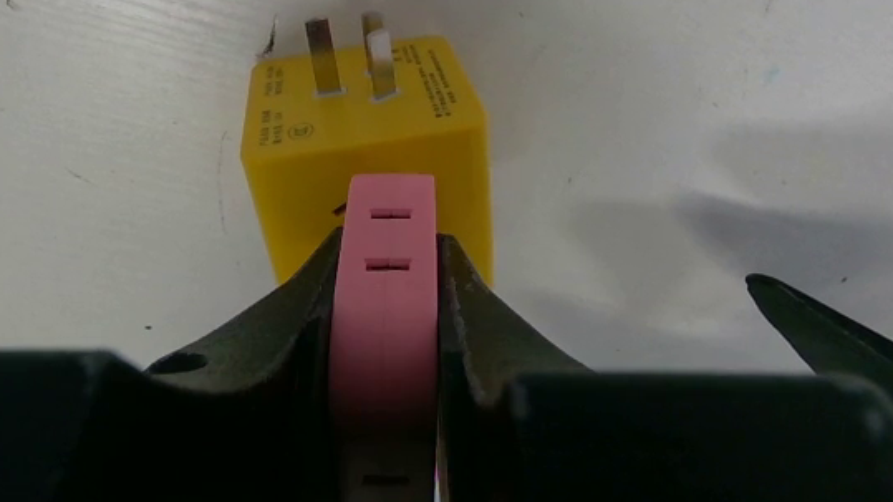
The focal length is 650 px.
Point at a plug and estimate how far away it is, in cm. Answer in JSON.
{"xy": [373, 106], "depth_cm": 16.2}
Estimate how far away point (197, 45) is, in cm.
18.9
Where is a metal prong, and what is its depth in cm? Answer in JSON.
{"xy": [318, 32], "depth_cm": 18.8}
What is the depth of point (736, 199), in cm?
25.9
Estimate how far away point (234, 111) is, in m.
0.202
